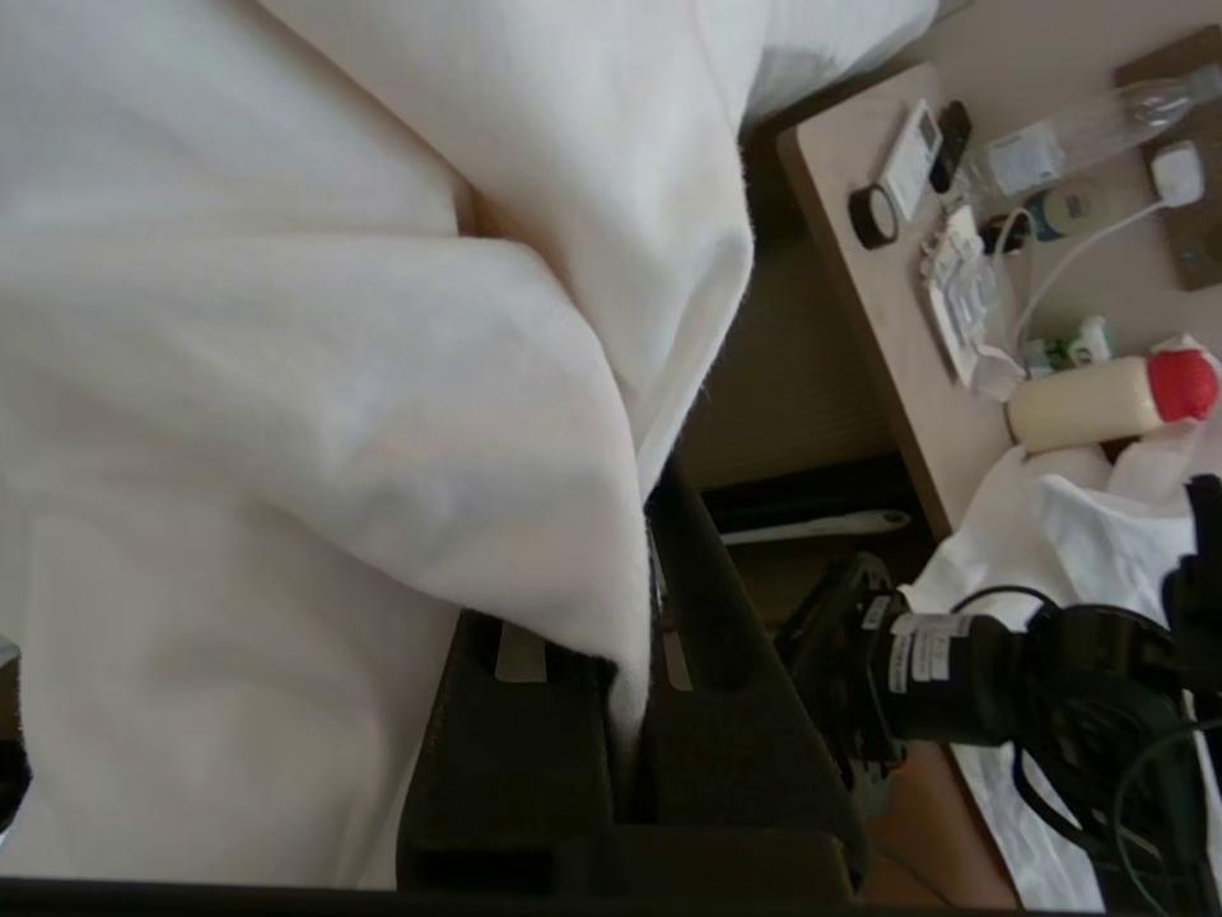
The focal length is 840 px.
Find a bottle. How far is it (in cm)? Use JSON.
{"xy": [1106, 398], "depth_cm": 81.3}
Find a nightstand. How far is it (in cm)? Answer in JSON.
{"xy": [880, 320], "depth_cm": 70.4}
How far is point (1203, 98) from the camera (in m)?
0.81
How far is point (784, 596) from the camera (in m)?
0.93
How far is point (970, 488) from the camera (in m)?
0.77
